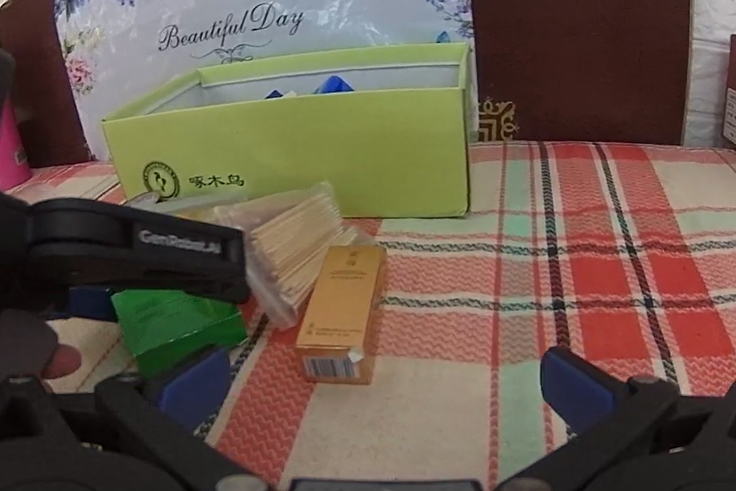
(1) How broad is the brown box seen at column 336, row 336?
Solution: About 0.033 m across.
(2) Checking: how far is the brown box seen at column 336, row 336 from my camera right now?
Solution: It's roughly 0.205 m from the lens.
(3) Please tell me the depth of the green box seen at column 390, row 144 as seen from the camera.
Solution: It's roughly 0.299 m from the lens.
